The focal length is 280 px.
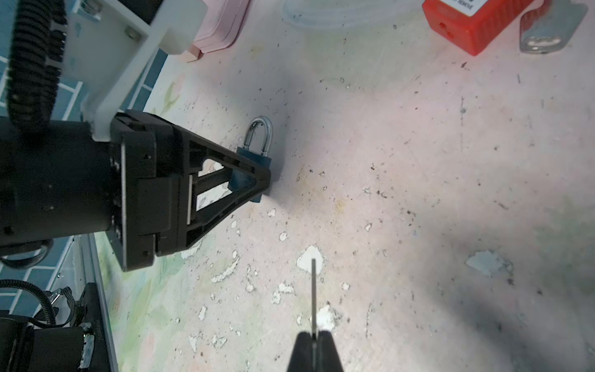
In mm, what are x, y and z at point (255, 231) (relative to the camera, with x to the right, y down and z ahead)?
(-34, 36, 231)

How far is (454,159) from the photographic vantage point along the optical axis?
0.142 m

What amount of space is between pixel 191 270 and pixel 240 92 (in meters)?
0.181

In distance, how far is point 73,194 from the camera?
136 millimetres

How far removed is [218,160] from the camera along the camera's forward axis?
0.596 ft

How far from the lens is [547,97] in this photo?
0.122 meters

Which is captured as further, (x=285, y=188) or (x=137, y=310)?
(x=137, y=310)

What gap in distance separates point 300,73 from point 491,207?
181 millimetres

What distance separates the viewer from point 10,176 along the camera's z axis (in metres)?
0.123

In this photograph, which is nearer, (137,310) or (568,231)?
(568,231)

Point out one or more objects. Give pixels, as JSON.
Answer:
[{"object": "key", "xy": [313, 292]}]

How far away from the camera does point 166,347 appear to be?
274 mm

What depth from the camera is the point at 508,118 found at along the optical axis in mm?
130

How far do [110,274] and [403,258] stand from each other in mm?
440

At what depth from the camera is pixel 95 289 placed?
1.422 ft

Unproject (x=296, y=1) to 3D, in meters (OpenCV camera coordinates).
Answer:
(0.000, -0.175, 0.282)

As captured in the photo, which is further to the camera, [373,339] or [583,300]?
[373,339]

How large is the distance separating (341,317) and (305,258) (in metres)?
0.043
